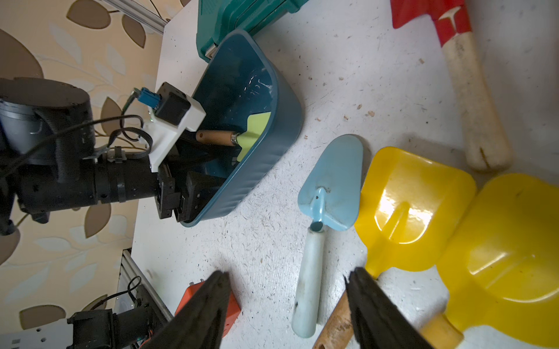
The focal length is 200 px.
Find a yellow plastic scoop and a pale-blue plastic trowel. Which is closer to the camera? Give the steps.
Yellow plastic scoop: pixel (498, 265), depth: about 12.4 cm
Pale-blue plastic trowel: pixel (330, 189), depth: about 18.5 cm
Comparison: 12.4 < 18.5
Answer: yellow plastic scoop
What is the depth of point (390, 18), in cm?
18.8
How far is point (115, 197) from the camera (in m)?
0.23
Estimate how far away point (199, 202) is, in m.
0.26
